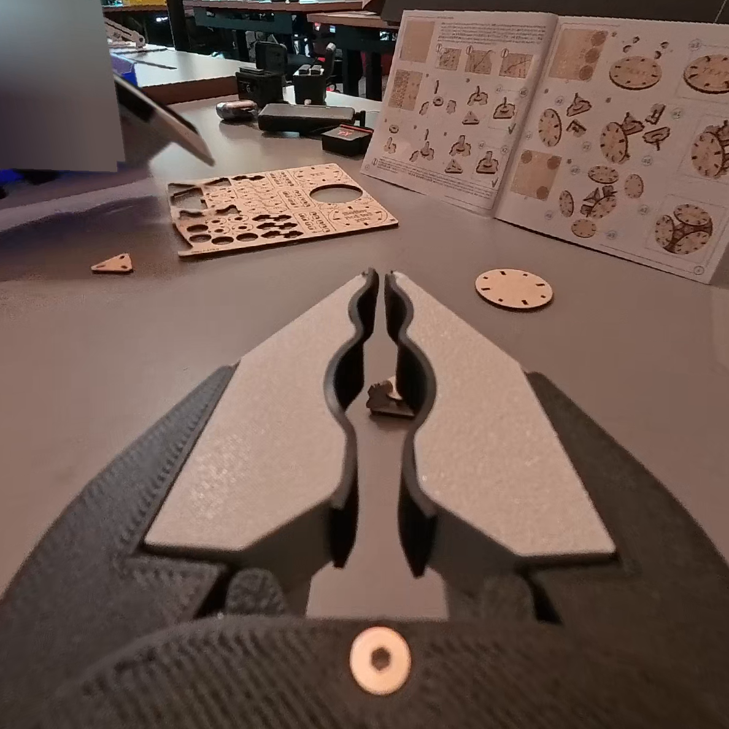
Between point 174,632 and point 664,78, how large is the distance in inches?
17.31

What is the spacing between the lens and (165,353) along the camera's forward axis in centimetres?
29.1

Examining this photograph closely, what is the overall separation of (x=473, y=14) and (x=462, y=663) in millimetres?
520

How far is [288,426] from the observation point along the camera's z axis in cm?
8.4

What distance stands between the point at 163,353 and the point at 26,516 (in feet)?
0.351

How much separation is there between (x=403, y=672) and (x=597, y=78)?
0.441 m

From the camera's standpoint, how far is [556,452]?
0.257 feet

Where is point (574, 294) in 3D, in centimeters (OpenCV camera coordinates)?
(14.7, -5.0, 33.7)

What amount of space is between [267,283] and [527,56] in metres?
0.295

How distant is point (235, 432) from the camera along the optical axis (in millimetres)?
83

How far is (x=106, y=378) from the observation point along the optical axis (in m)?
0.275

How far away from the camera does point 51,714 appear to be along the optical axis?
5.1 centimetres

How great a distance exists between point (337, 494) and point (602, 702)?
0.038m

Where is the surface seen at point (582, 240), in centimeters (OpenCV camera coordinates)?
(18.0, -10.4, 39.2)

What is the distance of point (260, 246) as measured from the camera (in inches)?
15.46

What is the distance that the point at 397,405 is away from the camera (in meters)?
0.248

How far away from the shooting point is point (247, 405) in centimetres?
8.8

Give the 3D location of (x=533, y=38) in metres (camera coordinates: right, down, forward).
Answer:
(0.143, -0.276, 0.387)
